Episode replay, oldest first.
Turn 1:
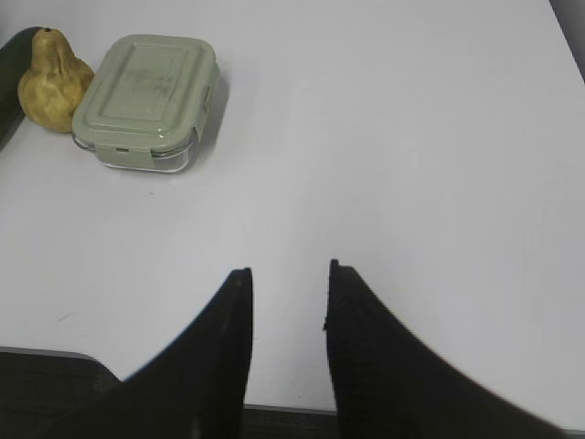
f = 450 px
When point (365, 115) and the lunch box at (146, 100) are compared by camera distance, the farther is point (365, 115).
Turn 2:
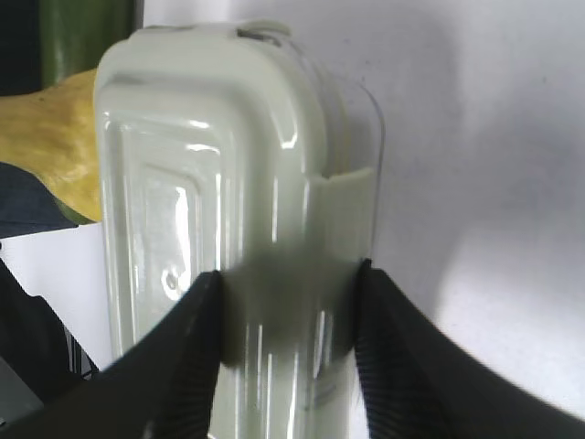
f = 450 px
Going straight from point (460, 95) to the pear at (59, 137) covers 13 centimeters.
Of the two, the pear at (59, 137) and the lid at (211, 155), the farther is the pear.
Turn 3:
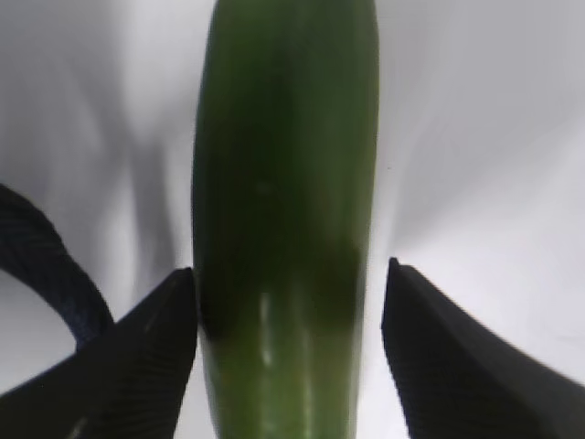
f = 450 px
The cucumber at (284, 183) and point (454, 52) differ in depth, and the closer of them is the cucumber at (284, 183).
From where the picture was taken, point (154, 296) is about 10 centimeters away.
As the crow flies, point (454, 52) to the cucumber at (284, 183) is 6 centimeters.
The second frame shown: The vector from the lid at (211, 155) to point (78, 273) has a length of 30 centimeters.
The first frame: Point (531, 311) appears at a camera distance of 35 centimeters.
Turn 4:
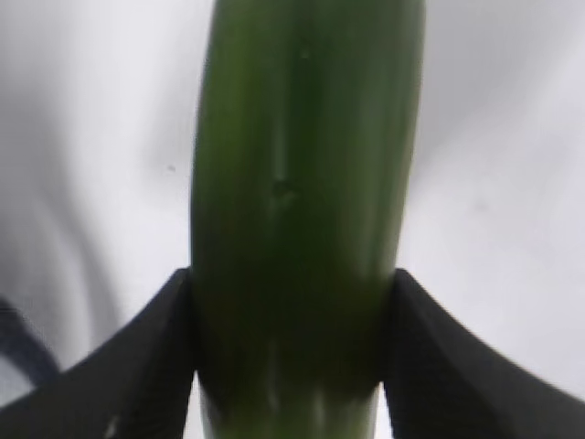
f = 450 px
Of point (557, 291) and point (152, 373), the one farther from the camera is point (557, 291).
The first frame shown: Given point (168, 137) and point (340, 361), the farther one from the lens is point (168, 137).
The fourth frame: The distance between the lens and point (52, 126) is 17 centimeters.
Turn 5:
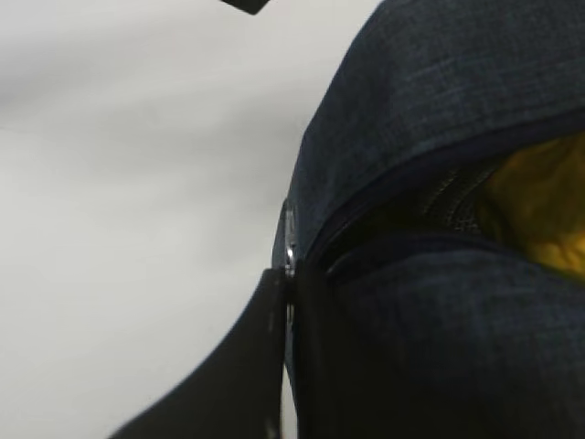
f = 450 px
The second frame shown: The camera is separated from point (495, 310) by 13 centimeters.
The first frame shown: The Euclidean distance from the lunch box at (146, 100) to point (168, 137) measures 5 centimeters.
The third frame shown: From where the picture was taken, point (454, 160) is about 14 centimeters away.
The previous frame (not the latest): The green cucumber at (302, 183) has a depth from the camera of 9 centimeters.
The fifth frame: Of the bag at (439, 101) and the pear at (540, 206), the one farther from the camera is the pear.
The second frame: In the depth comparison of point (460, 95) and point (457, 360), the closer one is point (457, 360).
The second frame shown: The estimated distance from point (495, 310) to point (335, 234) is 6 centimeters.
